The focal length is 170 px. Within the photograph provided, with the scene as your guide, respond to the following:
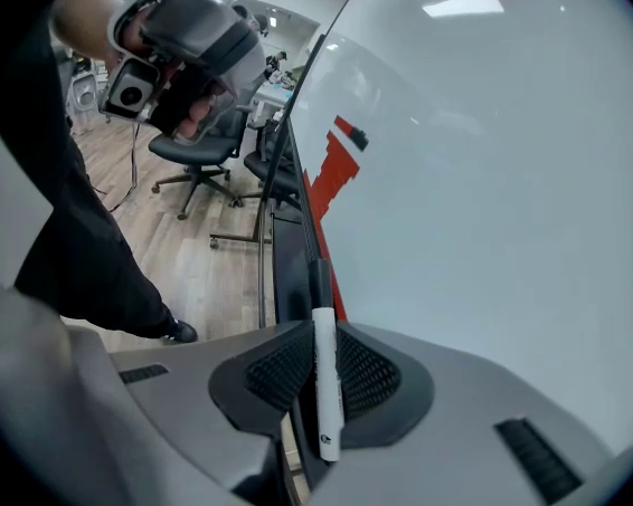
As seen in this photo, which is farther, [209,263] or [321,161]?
[209,263]

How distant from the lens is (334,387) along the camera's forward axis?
4.03 inches

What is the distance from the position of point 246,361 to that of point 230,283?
1.015 meters

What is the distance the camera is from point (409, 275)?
82 mm

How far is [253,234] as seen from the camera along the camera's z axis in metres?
1.085

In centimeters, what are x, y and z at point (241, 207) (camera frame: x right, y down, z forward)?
(-62.3, -36.8, 130.6)

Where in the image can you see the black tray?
(286, 250)

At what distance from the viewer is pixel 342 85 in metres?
0.167

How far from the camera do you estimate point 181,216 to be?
101.4 centimetres

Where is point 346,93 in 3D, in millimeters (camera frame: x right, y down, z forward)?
(34, -200, 158)

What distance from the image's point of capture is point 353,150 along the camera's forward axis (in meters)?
0.137

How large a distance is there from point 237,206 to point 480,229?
148.5 centimetres

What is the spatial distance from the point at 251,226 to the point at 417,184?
1289 millimetres

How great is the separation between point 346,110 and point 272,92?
219.0 centimetres

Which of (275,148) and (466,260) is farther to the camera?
(275,148)

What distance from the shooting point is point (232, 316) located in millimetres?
847

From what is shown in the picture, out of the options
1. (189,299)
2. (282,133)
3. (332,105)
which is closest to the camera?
(332,105)

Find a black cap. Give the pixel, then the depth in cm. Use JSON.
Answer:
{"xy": [320, 286], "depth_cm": 12.0}

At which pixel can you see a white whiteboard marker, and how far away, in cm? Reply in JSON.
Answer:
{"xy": [324, 387], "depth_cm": 10.3}

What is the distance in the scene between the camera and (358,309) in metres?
0.113
